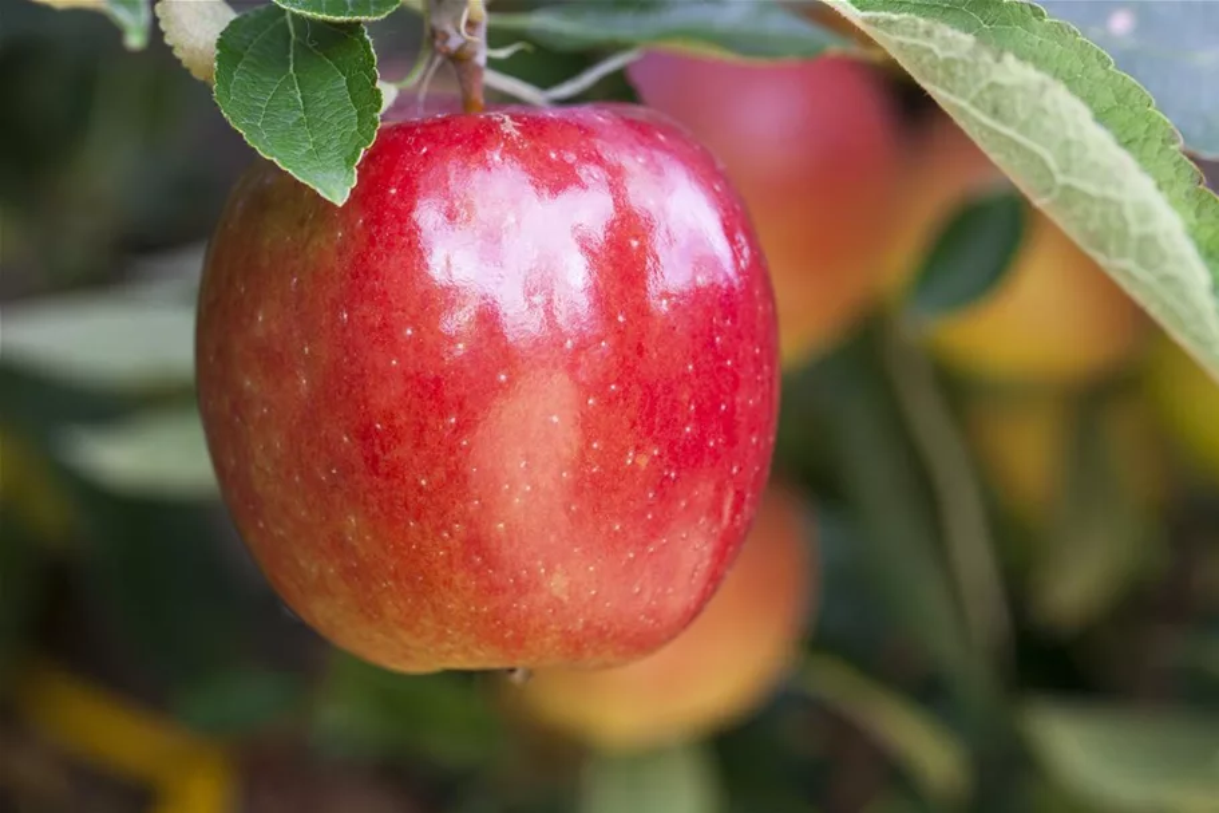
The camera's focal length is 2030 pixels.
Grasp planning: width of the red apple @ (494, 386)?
7.7 centimeters
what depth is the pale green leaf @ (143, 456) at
41.5 centimeters
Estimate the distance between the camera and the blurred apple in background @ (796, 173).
42.0 centimeters
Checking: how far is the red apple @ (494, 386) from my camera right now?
26.3 centimeters
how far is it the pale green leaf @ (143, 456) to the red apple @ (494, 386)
17.2 centimeters
